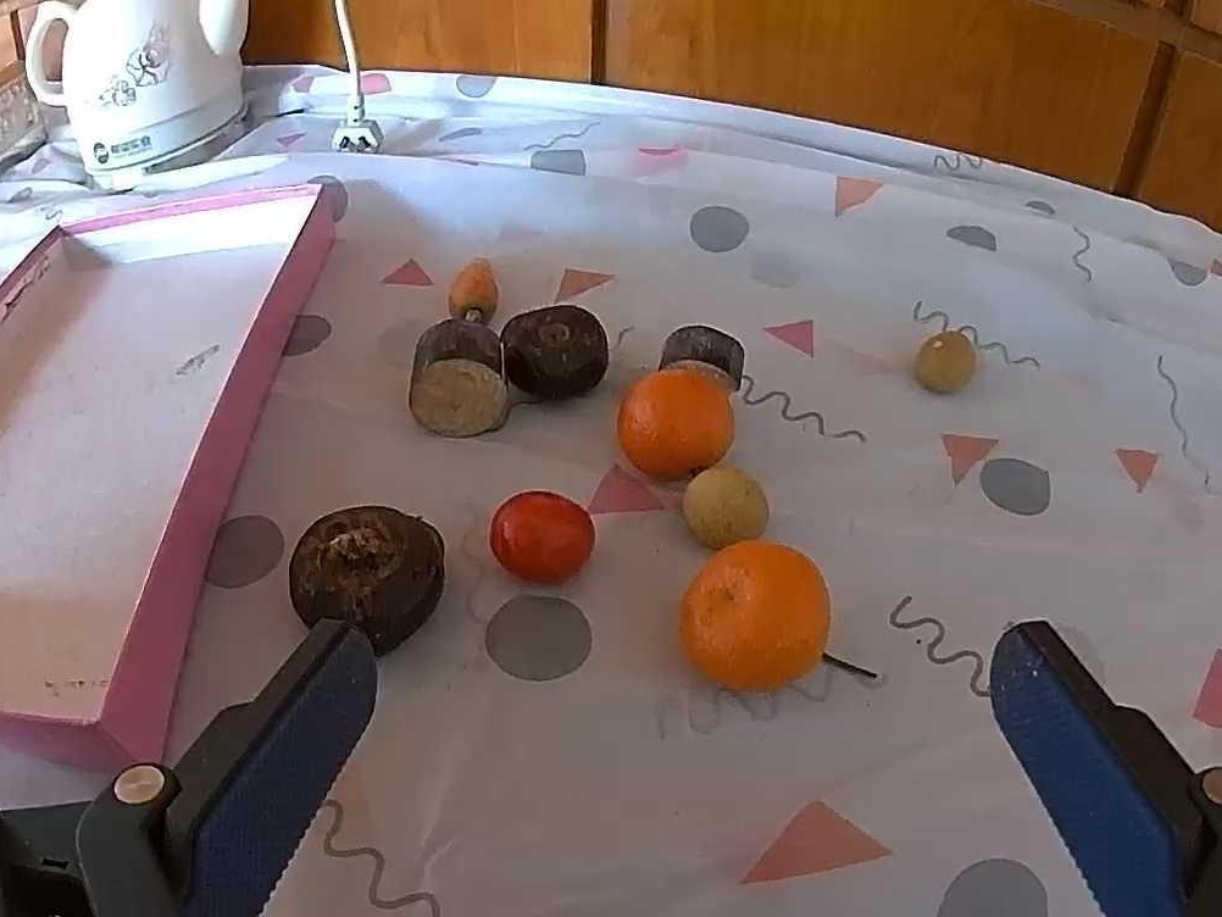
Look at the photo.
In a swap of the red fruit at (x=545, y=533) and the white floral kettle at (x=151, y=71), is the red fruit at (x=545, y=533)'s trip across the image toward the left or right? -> Left
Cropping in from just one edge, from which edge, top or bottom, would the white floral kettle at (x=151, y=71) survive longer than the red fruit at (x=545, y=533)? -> Bottom
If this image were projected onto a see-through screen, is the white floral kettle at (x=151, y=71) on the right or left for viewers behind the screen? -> Right
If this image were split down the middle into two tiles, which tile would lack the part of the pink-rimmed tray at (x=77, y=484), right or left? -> Right
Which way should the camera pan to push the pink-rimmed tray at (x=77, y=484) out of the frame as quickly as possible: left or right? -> Right
